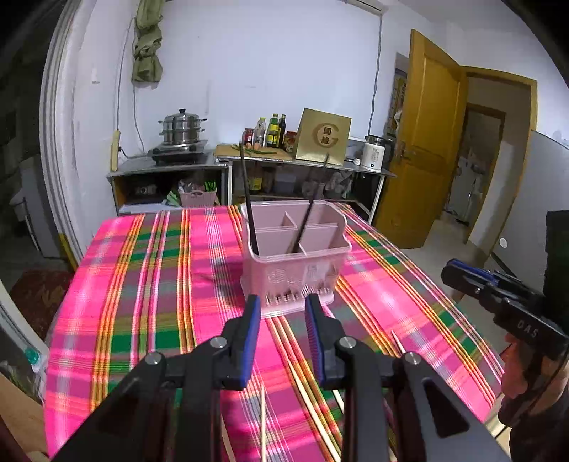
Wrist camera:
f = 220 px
Tell me the distance between the bench at 142,302 and the kettle at 374,154. Measure in cm. Digits only.
140.8

please estimate depth for the pink basket at 295,270
Measure in cm. Digits only.
28.5

What is the direct line distance between the pink basket at 295,270 and the steamer pot at 182,126 (cm)? Digits only.
119.1

